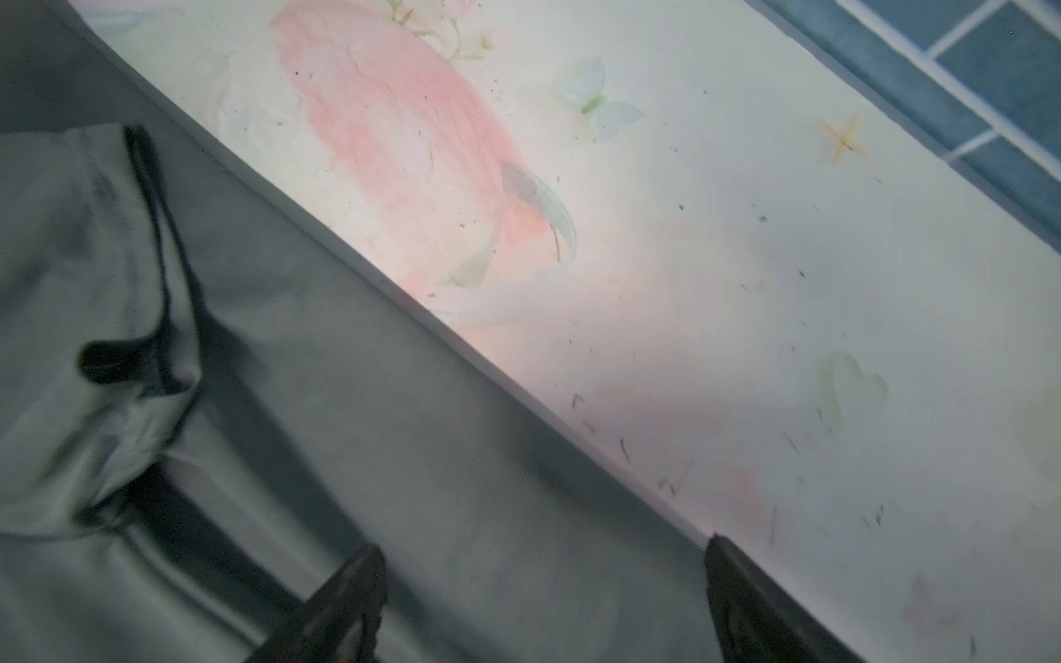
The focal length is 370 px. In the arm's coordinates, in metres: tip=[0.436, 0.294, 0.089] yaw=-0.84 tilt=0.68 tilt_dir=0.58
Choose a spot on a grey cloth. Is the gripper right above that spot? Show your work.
Grey cloth: pixel (348, 436)
Where the gripper would land: (514, 500)
Offset right in the picture ≈ -0.072 m
Offset up in the picture ≈ 0.027 m
Picture right, in the arm's axes = (cos(yaw), sin(yaw)) = (cos(-0.84), sin(-0.84)) = (0.667, -0.745)
Picture up, in the arm's axes = (-sin(yaw), cos(yaw)) = (0.745, 0.667)
Move = offset right × picture right + offset up × picture up = -0.072 × (0.667, -0.745) + 0.027 × (0.745, 0.667) = (-0.028, 0.072) m
Target = tip + move = (0.436, 0.294) + (-0.028, 0.072) = (0.408, 0.366) m
Distance to move = √((-0.028)² + 0.072²) = 0.077 m
Lined up (within 0.02 m)? 0.077 ≥ 0.02, so no
